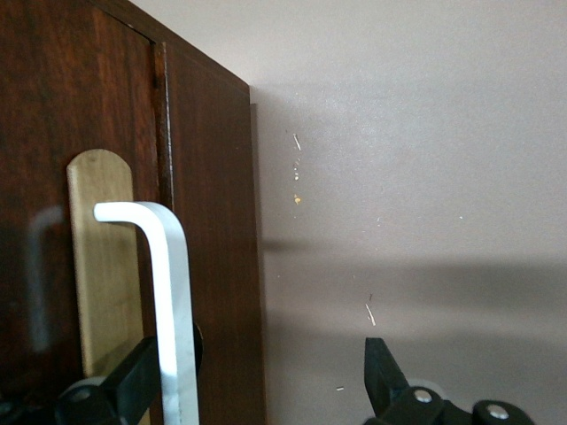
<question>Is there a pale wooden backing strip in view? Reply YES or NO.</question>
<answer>YES</answer>
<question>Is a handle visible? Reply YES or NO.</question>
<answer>YES</answer>
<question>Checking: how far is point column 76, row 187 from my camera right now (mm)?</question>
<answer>That's 120mm.</answer>
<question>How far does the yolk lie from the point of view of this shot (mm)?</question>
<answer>The camera can't see the yolk from here.</answer>
